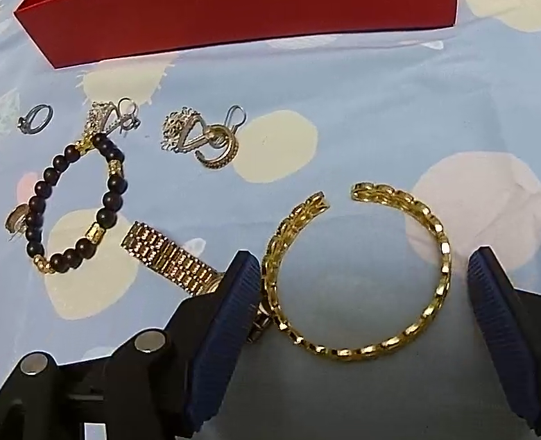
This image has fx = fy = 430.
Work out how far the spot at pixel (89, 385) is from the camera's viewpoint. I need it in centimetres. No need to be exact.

8 cm

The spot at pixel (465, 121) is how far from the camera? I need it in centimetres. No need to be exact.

14 cm

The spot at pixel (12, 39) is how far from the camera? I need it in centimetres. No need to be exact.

29 cm

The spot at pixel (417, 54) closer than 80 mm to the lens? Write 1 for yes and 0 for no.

0

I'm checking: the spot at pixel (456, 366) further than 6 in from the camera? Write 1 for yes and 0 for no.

0

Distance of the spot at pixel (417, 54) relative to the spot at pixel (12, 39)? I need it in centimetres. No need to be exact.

33 cm

